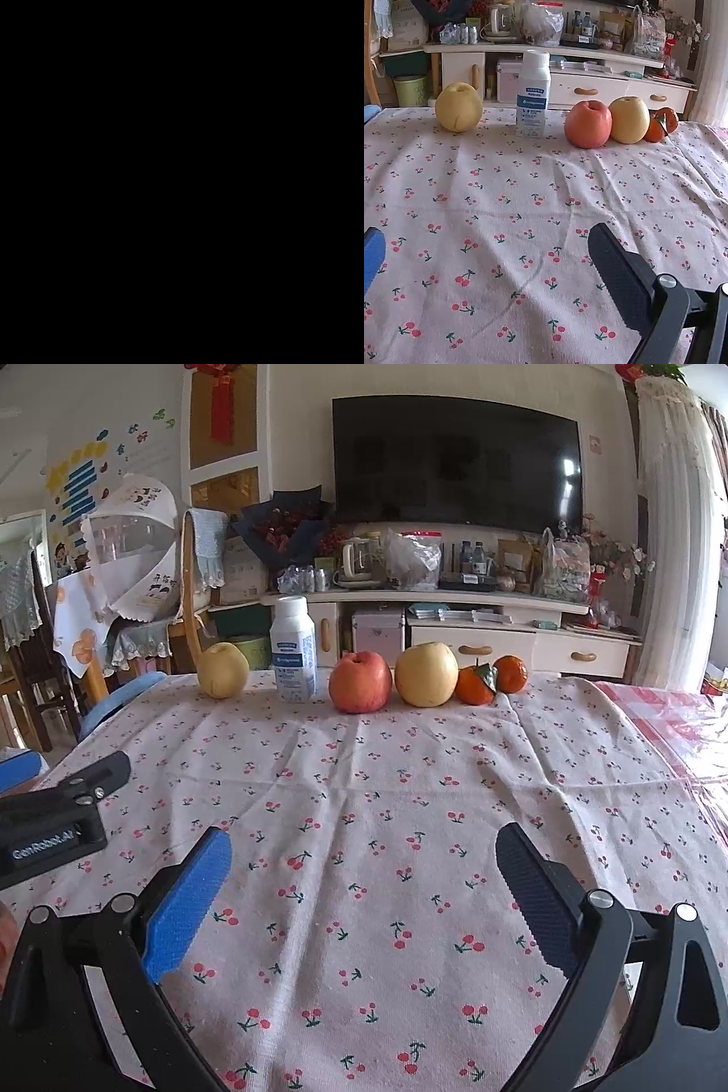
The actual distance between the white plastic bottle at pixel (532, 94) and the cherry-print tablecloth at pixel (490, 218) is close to 19.8 centimetres.
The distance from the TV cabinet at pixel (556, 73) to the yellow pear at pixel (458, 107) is 109.4 centimetres.
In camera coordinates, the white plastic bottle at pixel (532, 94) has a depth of 35.7 centimetres.
